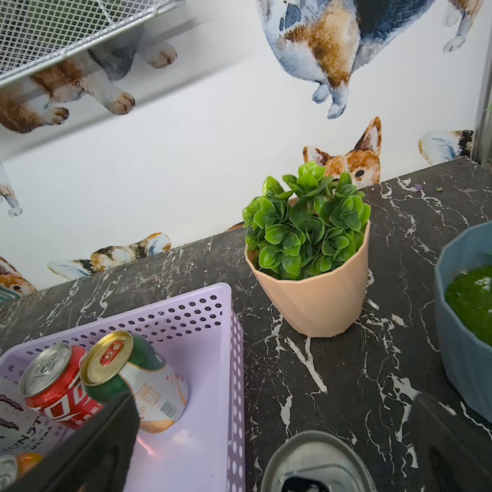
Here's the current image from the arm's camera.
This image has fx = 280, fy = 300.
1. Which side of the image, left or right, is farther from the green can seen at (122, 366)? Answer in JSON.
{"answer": "right"}
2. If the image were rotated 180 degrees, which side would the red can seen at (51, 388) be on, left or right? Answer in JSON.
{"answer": "right"}
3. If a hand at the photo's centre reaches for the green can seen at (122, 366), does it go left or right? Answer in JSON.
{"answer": "left"}
